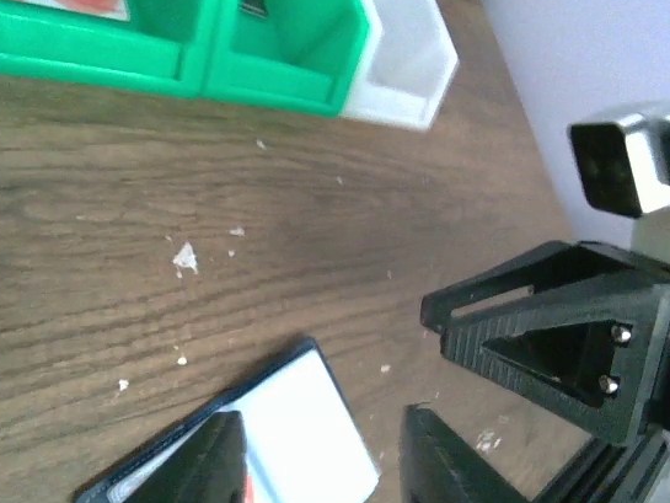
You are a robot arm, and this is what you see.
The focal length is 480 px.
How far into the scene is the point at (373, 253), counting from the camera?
0.390m.
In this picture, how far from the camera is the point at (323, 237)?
0.358m.
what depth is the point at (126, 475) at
0.212m.
